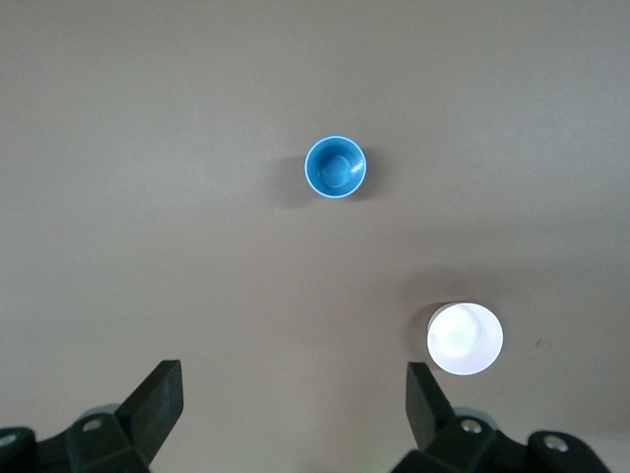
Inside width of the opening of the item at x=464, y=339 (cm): 11.4 cm
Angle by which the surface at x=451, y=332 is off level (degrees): 1 degree
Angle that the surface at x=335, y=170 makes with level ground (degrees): 11 degrees
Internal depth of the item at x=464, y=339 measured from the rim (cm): 1.8 cm
